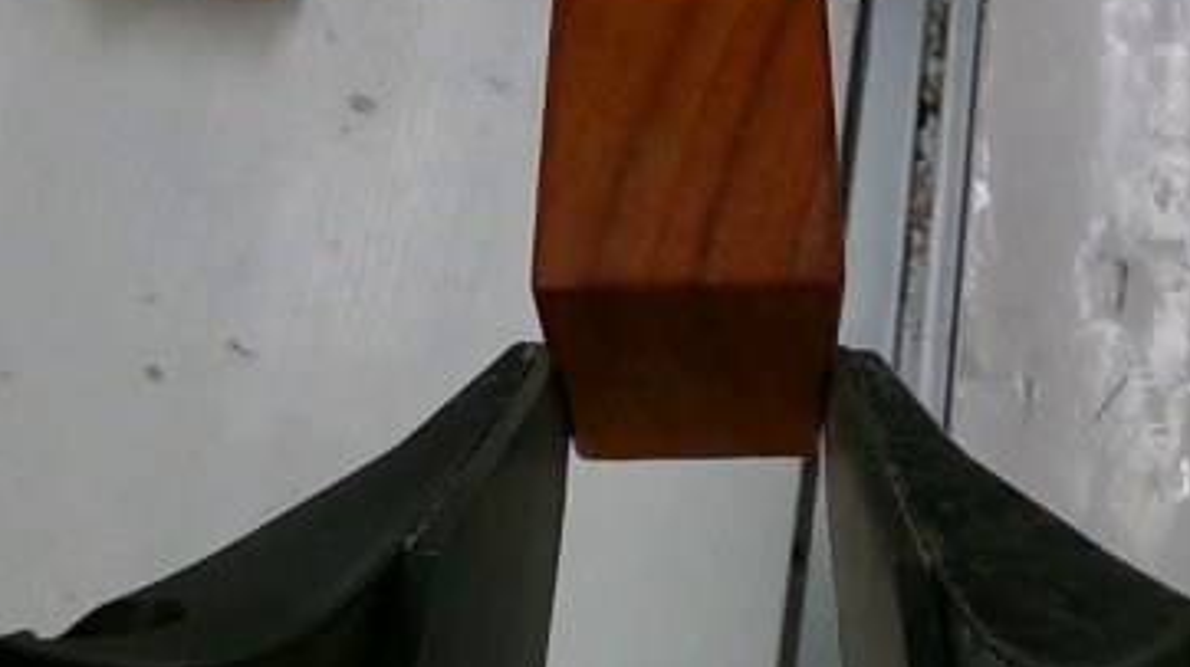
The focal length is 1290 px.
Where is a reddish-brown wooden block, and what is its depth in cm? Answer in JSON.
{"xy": [685, 195], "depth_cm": 12.7}
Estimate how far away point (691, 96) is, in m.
0.132
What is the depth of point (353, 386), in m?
0.403
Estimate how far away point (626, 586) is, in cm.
38.9
